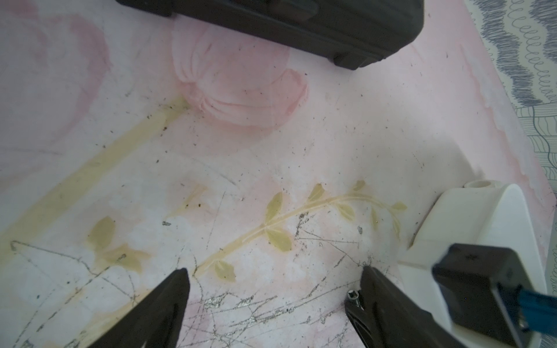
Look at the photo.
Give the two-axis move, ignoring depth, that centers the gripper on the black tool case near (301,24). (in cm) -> Translate 1.8 cm right and 11.0 cm up.
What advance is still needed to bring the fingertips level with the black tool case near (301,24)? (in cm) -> Looks like 9.7 cm.
